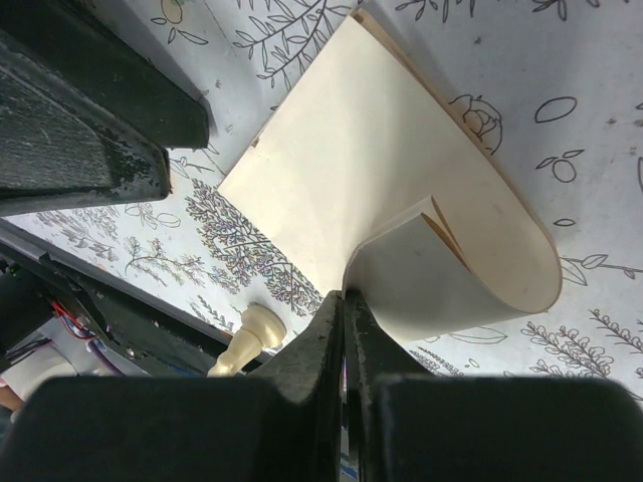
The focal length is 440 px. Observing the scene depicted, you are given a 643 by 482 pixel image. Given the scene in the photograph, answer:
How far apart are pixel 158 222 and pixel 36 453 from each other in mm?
203

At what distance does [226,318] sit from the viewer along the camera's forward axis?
0.253 metres

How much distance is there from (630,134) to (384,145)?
54 mm

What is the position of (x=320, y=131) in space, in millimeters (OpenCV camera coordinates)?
(0, -31, 123)

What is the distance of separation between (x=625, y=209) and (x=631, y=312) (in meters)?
0.030

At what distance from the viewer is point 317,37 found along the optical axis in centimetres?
10.6

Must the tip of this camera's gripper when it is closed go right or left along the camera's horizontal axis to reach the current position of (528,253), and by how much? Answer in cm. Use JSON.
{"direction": "right", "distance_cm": 4.4}

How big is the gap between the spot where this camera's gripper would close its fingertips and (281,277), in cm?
4.6

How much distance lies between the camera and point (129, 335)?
0.405 metres

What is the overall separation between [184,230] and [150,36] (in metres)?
0.094

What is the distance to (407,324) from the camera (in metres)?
0.133

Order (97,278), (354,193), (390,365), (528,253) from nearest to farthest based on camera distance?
(390,365), (528,253), (354,193), (97,278)

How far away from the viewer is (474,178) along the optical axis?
0.103 metres

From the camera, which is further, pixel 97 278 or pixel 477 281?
pixel 97 278

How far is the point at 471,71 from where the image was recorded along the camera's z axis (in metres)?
0.090

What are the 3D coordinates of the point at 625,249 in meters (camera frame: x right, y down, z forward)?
(0.068, 0.002, 0.093)

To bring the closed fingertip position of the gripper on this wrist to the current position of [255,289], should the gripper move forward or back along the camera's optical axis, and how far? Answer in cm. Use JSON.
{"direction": "forward", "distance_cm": 6.0}

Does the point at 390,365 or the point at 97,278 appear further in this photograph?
the point at 97,278

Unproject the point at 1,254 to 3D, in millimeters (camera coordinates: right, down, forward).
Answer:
(-331, 14, 467)

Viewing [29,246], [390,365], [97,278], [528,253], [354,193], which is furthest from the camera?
[29,246]

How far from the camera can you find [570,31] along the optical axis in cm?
7.5

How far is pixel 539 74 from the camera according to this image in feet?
0.270

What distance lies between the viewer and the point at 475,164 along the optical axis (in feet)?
0.330

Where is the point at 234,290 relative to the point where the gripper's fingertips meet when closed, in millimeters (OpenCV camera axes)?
(-52, 5, 73)

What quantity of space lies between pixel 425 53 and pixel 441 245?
1.77 inches

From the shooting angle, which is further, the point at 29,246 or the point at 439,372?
the point at 29,246

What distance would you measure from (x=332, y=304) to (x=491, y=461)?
0.098 meters
